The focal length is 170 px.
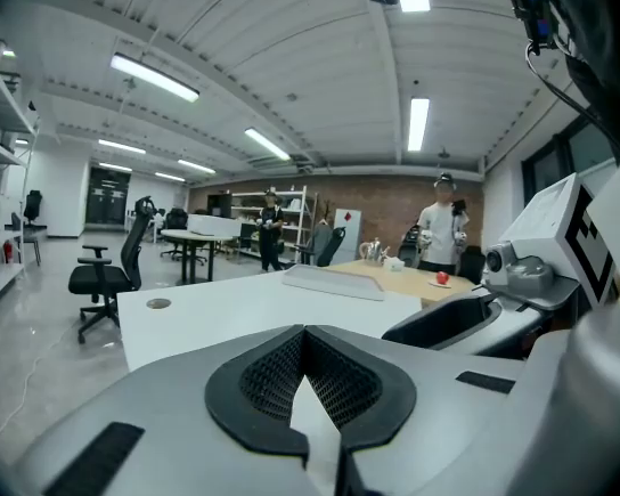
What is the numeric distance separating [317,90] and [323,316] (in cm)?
267.9

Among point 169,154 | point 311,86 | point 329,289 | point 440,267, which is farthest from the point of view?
point 169,154

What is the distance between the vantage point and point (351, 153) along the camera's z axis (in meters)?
3.645

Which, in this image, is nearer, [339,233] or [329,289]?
[329,289]

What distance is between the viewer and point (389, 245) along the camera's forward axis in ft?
12.096

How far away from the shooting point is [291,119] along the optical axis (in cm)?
255.8

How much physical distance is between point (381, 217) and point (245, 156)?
3.873 meters

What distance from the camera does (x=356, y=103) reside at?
1.977 metres

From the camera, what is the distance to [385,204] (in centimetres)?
366.9

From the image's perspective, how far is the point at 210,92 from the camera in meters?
1.773

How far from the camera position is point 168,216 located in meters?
3.292

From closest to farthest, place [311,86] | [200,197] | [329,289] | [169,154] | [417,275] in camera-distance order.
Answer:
[329,289]
[417,275]
[311,86]
[169,154]
[200,197]

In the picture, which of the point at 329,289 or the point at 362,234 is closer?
the point at 329,289

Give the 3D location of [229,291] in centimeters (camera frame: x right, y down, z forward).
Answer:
(-23.8, 13.1, 47.6)

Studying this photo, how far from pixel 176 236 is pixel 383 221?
151.50 inches

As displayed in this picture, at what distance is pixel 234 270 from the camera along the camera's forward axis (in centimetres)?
323.3

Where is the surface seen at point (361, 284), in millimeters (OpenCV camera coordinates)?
(225, 159, 729)

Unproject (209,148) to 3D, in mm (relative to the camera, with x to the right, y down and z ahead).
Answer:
(-2681, -2647, 3771)

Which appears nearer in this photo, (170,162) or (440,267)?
(440,267)

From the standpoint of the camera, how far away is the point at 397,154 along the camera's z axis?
2.940 m

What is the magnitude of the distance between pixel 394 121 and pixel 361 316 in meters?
2.705

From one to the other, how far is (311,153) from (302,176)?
923 millimetres

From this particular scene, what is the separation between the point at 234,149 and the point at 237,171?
1.636 metres
